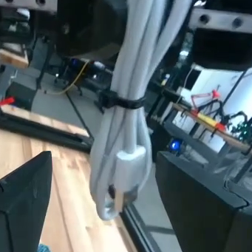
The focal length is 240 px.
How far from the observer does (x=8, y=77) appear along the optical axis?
152.7 centimetres

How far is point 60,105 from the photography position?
3751 millimetres

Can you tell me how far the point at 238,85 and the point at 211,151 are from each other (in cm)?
131.0

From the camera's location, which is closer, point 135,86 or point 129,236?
point 135,86

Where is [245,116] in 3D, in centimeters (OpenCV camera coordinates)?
(161.8, -12.5, 363.2)

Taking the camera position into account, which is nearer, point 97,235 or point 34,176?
point 34,176

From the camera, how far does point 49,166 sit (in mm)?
97

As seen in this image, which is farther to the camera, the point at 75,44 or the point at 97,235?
the point at 97,235

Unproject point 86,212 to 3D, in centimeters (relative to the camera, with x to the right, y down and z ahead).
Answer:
(-7.8, 16.8, 46.3)

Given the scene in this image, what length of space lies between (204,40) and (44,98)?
3.746 metres

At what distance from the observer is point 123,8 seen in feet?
0.310

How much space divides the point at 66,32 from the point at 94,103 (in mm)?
4912

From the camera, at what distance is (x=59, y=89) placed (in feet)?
14.560

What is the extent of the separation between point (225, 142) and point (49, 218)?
3072 mm

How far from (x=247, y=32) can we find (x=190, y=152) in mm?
3565

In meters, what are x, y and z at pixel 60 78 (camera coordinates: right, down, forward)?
(-1.284, -0.923, 4.548)

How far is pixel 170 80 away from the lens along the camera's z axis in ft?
14.037

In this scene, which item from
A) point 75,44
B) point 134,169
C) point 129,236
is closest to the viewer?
point 134,169

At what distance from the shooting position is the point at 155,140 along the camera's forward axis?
11.992 feet

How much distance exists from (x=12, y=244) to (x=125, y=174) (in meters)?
0.052

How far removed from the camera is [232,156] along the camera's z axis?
3.231 meters

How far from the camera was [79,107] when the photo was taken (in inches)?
163.92

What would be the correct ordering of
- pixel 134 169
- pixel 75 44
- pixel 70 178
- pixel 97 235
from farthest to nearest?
1. pixel 70 178
2. pixel 97 235
3. pixel 75 44
4. pixel 134 169
